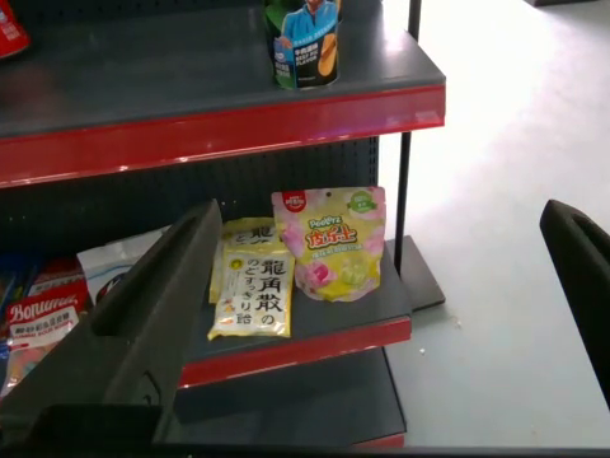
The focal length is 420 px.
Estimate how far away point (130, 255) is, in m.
0.75
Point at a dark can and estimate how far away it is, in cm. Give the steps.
Position in the image: (301, 19)
Edges: (268, 44), (337, 44)
Apparent span = 337 - 268 = 69 px
Actual span: about 6.2 cm
Distance = focal length * actual span / apparent span = 420 * 6.2 / 69 = 37.7 cm
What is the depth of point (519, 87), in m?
2.42
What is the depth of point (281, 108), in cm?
38.4
